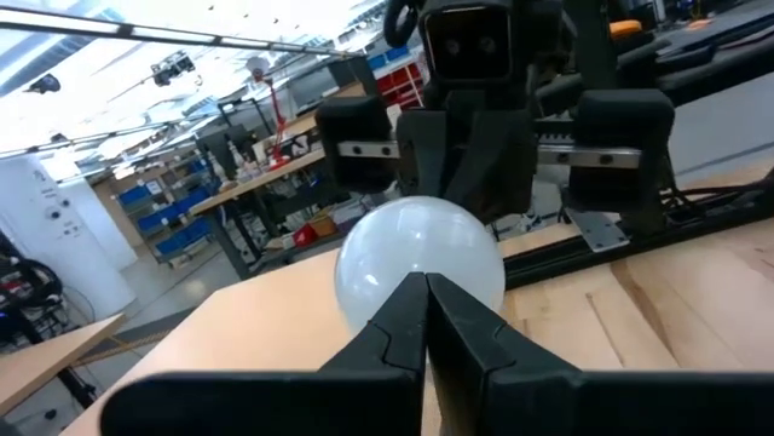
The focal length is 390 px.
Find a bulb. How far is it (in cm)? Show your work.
Position in the image: (420, 235)
Opposite edges: (335, 271), (497, 247)
Size in pixels = √((497 - 335)² + (271 - 247)²) = 164 px
True size ≈ 5.6 cm
Distance from the camera = focal length × true size / size in pixels = 390 × 5.6 / 164 = 13.3 cm
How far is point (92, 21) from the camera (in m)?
2.554
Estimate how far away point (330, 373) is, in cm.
3.5
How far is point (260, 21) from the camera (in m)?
4.693
